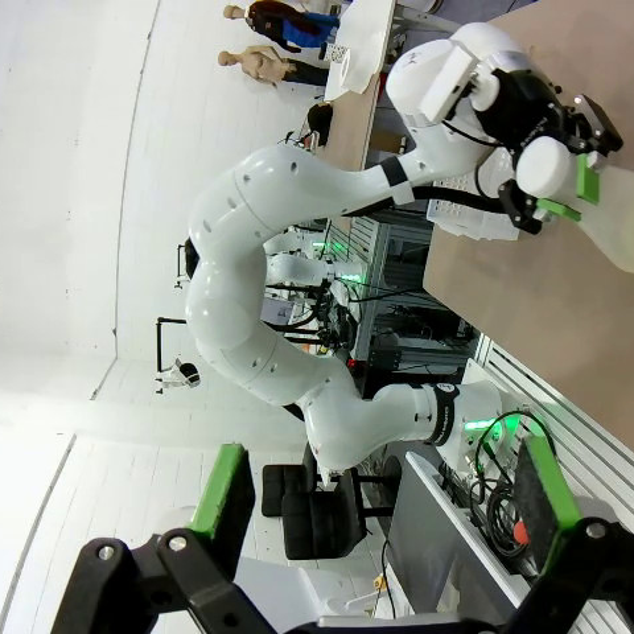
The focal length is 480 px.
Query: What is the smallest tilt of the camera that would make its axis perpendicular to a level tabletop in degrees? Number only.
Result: 78
